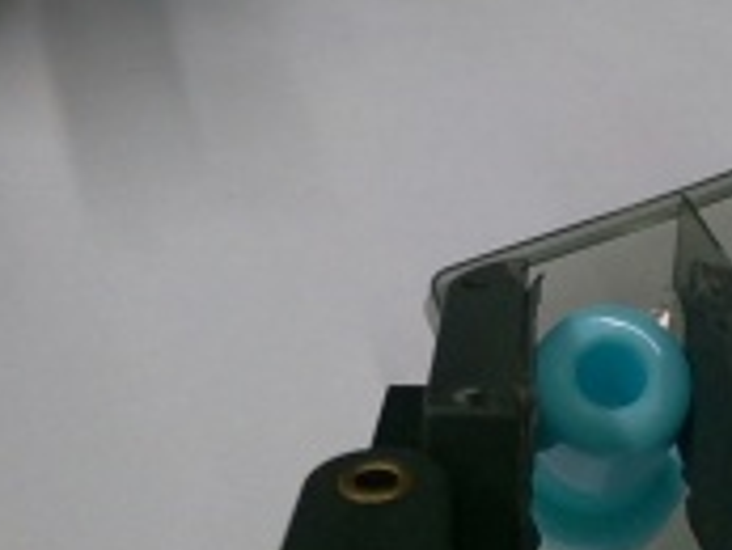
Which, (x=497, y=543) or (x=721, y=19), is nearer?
(x=497, y=543)

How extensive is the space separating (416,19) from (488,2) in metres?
0.03

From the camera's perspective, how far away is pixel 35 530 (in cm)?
24.4

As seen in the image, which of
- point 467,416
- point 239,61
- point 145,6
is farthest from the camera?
point 145,6

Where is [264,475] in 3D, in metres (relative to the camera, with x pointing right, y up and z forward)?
(-0.024, -0.050, 0.239)

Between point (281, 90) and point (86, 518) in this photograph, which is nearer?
point (86, 518)

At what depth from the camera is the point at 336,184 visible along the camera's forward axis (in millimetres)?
296

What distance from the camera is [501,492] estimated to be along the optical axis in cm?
6.5

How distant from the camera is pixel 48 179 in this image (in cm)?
32.2

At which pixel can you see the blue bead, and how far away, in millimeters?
(607, 433), 83 millimeters

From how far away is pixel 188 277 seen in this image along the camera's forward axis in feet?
0.93

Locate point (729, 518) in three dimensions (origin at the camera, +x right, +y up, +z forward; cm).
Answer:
(3.0, -2.0, 7.4)

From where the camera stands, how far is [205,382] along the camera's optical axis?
260 mm

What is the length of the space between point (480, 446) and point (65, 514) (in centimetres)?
20.3

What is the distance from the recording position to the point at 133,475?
0.810ft

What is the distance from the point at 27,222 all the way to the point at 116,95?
6.0 centimetres

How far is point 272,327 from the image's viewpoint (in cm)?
26.7

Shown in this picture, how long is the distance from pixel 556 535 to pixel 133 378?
18.7 cm
